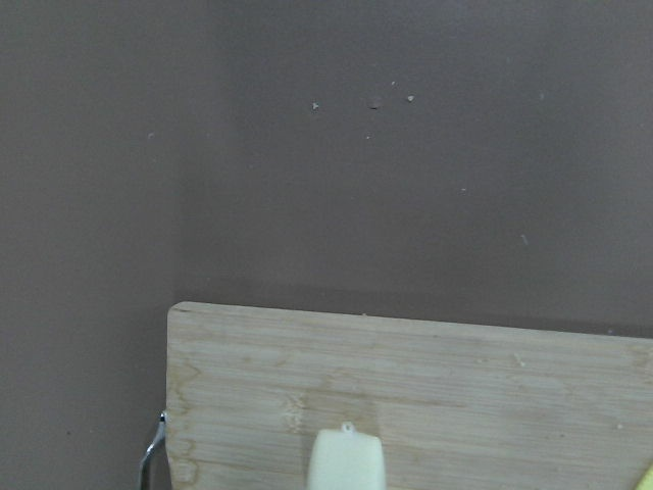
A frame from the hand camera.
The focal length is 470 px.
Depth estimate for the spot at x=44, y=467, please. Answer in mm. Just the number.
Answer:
293
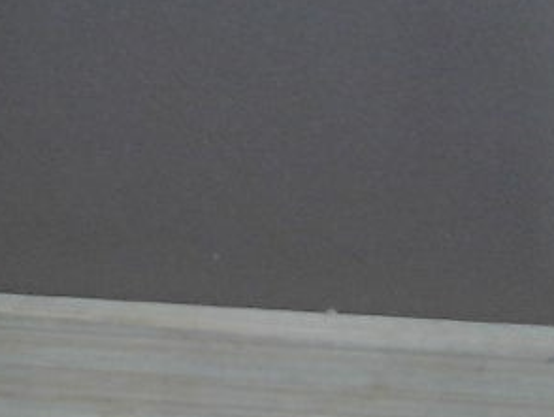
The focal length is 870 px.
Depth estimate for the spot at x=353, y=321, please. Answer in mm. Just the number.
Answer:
159
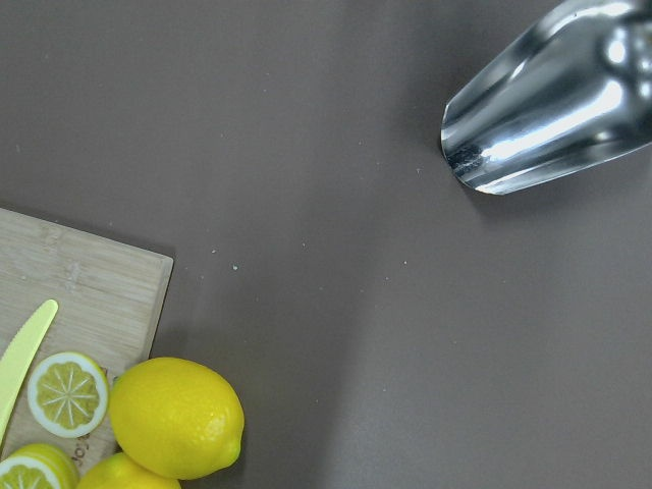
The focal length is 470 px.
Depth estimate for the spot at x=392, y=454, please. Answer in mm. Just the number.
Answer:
319
